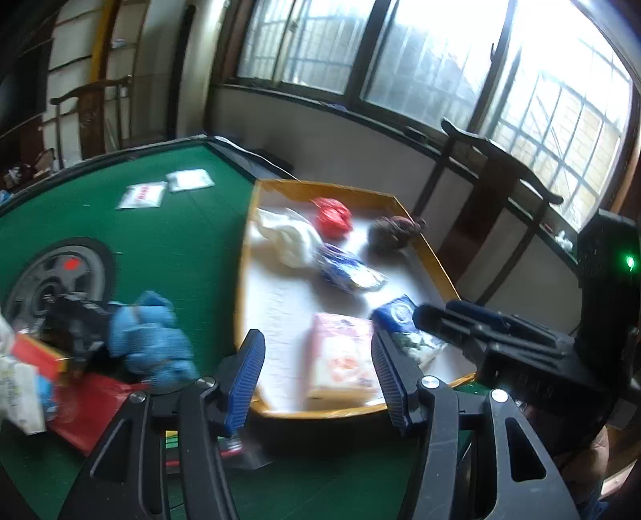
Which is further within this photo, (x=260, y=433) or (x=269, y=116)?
(x=269, y=116)

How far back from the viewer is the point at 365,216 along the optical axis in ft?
1.336

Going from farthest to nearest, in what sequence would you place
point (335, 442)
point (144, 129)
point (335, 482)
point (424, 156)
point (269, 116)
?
1. point (144, 129)
2. point (269, 116)
3. point (424, 156)
4. point (335, 442)
5. point (335, 482)

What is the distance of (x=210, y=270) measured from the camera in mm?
276

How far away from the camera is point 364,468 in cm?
15.5

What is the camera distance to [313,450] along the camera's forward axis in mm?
162

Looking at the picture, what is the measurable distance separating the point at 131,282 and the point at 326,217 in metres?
0.262

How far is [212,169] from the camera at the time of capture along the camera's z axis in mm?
468

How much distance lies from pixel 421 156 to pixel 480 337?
885 millimetres

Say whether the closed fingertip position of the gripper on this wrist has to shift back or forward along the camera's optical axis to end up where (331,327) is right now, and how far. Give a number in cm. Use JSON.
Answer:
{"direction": "forward", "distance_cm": 8.2}

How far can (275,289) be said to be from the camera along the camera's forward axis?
268mm

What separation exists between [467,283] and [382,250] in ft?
2.158

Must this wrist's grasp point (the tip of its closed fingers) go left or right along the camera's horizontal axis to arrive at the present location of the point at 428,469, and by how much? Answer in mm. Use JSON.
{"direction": "right", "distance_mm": 26}

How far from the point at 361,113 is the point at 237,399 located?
126.6cm

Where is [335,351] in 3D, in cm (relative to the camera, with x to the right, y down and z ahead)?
(1.6, 6.6, 19.6)

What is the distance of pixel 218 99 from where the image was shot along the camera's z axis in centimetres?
162.2

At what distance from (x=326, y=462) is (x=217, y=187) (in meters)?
0.454

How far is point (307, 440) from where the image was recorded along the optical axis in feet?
0.546

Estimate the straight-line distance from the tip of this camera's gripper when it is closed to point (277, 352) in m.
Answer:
0.101

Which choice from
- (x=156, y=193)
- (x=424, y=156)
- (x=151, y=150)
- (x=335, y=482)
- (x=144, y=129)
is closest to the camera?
(x=335, y=482)

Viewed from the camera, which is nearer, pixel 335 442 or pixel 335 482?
pixel 335 482

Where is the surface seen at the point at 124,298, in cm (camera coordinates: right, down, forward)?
(-21.1, 3.0, 21.1)

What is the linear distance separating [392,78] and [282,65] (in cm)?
81.2

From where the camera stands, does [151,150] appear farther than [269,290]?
Yes

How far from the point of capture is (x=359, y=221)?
39.3 cm

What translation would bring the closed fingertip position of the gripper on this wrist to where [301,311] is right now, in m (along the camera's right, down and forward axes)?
(-0.015, 0.007, 0.125)

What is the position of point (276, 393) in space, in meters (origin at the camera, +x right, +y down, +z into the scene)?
(-0.033, 0.102, 0.188)
